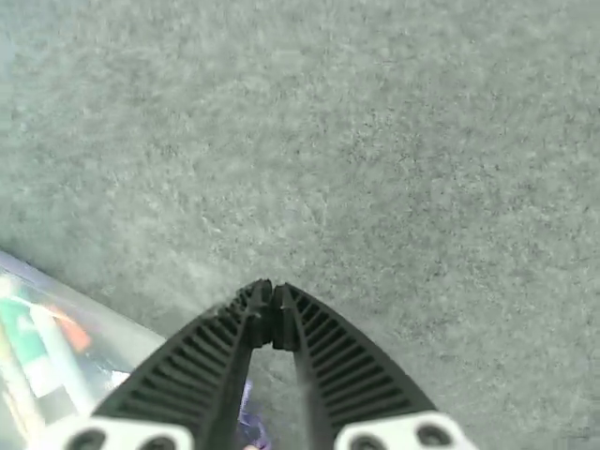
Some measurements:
<question>closest to cam between point x=485, y=132 and point x=198, y=423?</question>
<answer>point x=198, y=423</answer>
<question>Judging from the image, how far is point x=162, y=229 from point x=485, y=132?</question>
<answer>0.263 m</answer>
<question>Compare point x=364, y=411 with point x=162, y=229: which one is closer to the camera?</question>
<answer>point x=364, y=411</answer>
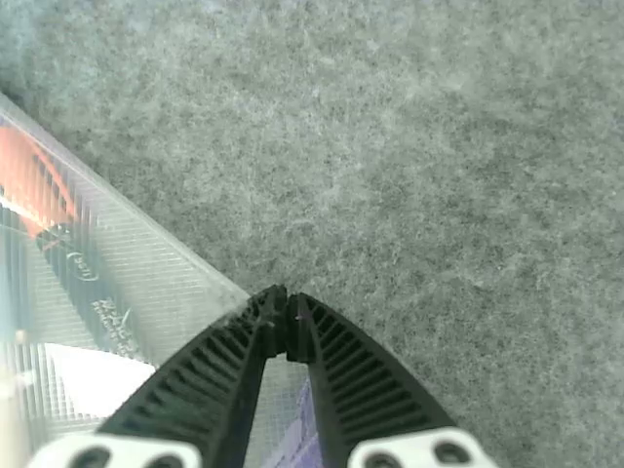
<question>Judging from the image, how far is point x=185, y=301 from point x=88, y=75?</question>
<answer>0.089 m</answer>
